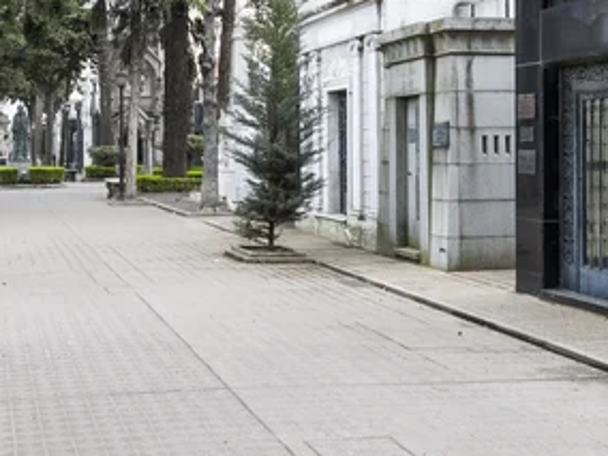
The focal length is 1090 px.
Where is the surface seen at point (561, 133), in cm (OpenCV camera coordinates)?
(282, -105, 1234)

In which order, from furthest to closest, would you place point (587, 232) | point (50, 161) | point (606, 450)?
point (50, 161)
point (587, 232)
point (606, 450)

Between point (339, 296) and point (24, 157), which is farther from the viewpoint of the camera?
point (24, 157)

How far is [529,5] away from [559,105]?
1176mm

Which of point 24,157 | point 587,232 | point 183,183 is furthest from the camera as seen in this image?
point 24,157

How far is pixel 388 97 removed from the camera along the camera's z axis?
16168 mm

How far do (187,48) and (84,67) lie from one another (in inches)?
757

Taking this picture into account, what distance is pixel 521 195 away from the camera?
12.7 m

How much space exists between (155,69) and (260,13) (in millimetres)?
40488

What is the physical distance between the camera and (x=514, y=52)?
45.5ft

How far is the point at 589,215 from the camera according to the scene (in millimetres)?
11893

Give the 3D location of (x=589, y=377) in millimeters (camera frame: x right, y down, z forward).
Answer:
(2131, 1117, 8594)

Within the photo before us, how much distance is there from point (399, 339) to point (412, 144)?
6.04 m

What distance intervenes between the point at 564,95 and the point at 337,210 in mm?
7702

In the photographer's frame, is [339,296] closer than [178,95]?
Yes

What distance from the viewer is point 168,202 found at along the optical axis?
30544mm

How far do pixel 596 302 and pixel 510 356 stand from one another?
2330 millimetres

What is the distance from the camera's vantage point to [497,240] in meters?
14.6

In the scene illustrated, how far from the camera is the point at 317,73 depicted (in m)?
19.3

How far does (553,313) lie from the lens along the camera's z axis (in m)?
11.3

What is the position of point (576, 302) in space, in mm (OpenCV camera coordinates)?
(2761, 751, 11586)

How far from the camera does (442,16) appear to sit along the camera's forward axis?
15.9 meters

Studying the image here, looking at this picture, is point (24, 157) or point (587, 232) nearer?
point (587, 232)
